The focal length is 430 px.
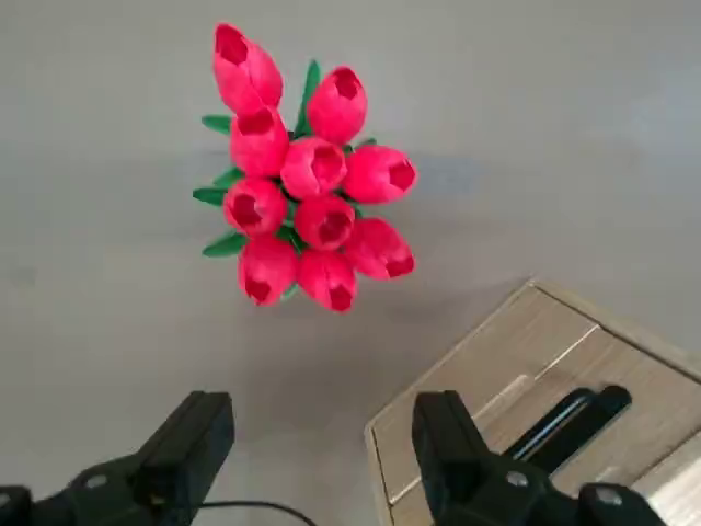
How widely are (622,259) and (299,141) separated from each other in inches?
22.29

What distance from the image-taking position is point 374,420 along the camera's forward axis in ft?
2.047

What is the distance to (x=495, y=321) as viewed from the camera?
58.5 centimetres

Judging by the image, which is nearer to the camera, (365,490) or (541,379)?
(541,379)

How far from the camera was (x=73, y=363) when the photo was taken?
0.573 m

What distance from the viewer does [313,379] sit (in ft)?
1.998

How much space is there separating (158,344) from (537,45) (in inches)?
24.86

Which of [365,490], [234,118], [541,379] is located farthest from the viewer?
[365,490]

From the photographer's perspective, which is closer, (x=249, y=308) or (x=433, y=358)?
(x=249, y=308)

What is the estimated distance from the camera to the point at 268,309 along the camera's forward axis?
1.900 ft

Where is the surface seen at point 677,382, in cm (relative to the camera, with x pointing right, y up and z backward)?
(26.2, -9.4, -34.0)

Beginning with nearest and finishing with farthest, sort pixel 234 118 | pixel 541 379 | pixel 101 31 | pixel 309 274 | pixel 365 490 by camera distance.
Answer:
pixel 234 118, pixel 309 274, pixel 541 379, pixel 101 31, pixel 365 490

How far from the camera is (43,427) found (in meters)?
0.591

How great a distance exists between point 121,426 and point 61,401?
0.086 meters

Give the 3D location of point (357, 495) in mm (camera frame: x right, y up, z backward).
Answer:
(6, -357, -659)

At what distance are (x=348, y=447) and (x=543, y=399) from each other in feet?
1.058

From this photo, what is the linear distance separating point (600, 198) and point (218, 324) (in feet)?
1.817

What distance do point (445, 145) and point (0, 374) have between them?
2.192ft

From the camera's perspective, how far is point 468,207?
1.868 ft

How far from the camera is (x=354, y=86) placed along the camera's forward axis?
21.9cm

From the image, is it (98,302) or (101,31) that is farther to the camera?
(98,302)

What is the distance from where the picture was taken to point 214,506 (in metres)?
0.632

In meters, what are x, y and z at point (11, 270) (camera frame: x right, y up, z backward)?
(-0.438, -0.003, -0.538)
